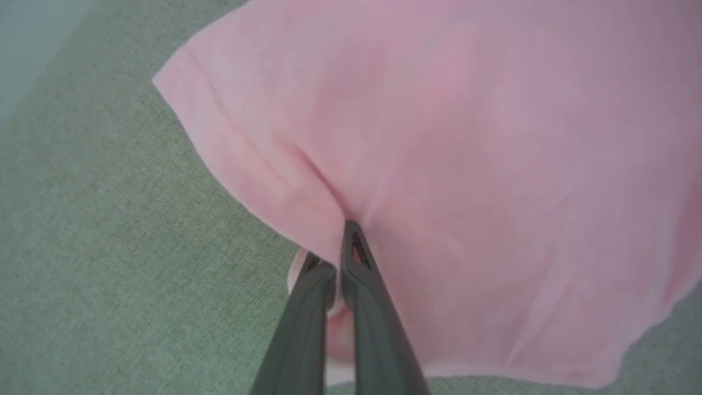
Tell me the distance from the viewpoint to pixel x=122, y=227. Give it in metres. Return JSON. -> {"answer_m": 0.122}
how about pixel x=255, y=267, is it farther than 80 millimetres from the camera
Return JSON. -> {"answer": true}
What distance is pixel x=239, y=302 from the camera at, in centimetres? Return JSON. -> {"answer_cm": 11.5}
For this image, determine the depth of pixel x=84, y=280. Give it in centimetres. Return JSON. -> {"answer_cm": 12.1}
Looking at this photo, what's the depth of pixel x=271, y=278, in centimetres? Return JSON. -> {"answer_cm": 11.4}
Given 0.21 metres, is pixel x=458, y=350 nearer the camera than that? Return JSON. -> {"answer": true}
